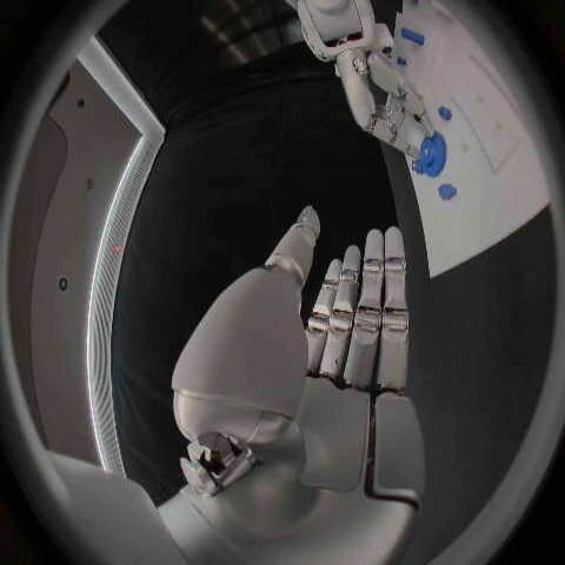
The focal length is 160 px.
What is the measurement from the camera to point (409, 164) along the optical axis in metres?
0.242

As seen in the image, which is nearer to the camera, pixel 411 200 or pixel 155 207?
pixel 411 200

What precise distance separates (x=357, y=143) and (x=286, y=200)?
1.566 ft

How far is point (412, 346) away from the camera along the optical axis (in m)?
0.242

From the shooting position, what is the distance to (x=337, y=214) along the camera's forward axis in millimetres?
618

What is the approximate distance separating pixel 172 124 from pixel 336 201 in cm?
183.1

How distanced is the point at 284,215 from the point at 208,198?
0.459m

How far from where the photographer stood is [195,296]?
0.672 m

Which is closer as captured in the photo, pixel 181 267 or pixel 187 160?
pixel 181 267

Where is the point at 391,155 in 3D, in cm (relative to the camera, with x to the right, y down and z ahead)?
(27.2, -25.9, 31.8)

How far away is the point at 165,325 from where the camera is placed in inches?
26.02

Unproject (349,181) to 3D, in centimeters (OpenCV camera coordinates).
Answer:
(28.2, -35.7, 64.5)

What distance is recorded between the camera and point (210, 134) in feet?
3.135

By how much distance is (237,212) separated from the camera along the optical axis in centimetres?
72.9

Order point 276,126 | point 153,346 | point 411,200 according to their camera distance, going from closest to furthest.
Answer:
point 411,200, point 153,346, point 276,126

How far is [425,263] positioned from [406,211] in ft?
0.343

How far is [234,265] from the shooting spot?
0.669 metres

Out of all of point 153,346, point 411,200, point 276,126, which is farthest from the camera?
point 276,126

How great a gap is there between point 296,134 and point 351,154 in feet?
1.083

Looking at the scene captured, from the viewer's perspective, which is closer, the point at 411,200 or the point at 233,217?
the point at 411,200

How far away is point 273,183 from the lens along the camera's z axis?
0.725 m

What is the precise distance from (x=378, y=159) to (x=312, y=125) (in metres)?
0.417

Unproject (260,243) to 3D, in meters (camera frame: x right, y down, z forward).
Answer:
(-0.107, -0.128, 0.668)
